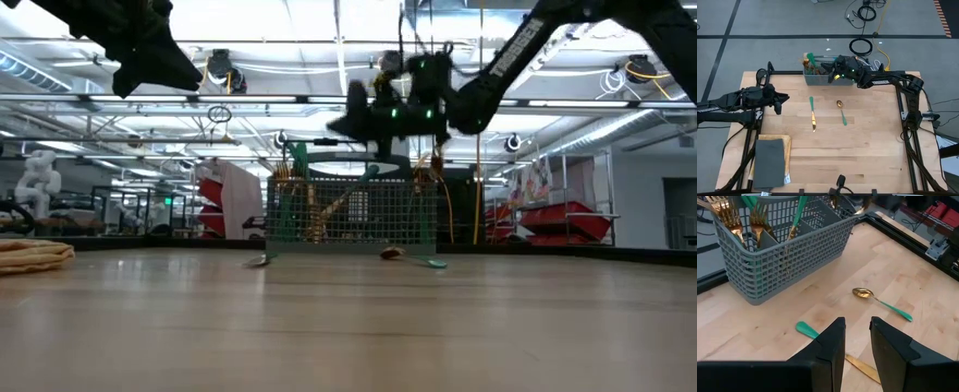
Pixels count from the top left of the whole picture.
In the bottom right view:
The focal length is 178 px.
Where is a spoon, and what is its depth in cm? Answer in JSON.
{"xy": [877, 300], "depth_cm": 45.3}
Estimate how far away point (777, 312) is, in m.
0.348
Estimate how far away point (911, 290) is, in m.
0.522
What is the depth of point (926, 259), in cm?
66.8
